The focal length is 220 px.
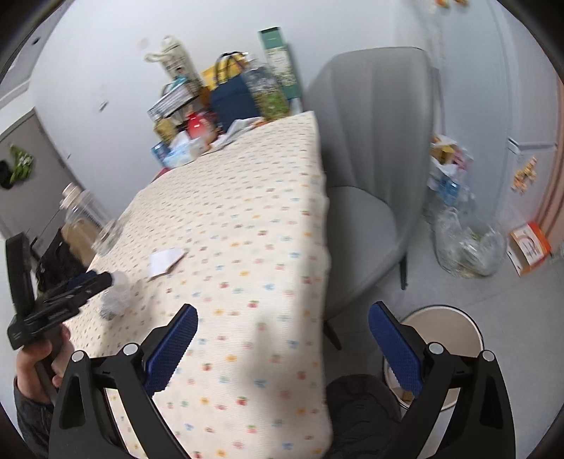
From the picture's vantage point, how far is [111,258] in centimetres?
42.4

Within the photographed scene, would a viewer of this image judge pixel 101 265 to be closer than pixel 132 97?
Yes

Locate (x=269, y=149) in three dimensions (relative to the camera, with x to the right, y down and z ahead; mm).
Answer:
(-28, -197, 432)

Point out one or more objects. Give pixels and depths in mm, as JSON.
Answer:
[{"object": "round bin", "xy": [442, 327], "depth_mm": 409}]

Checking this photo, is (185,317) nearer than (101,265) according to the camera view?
Yes

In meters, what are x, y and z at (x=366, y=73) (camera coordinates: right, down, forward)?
(0.239, -0.476, 0.443)

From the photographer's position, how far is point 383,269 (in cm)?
49.9

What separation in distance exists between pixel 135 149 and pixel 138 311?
129.0cm

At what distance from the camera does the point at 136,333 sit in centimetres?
22.1

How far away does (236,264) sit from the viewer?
23.4 centimetres

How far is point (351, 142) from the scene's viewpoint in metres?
0.617

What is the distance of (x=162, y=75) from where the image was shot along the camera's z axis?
73.7 centimetres

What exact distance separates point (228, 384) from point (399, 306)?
0.864 meters

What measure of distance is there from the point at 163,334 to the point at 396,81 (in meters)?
0.590

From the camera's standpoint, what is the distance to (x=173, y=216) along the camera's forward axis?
0.400 metres

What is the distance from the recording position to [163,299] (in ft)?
0.802

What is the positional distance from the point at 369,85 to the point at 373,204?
1.208 feet

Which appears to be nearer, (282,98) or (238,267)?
(238,267)
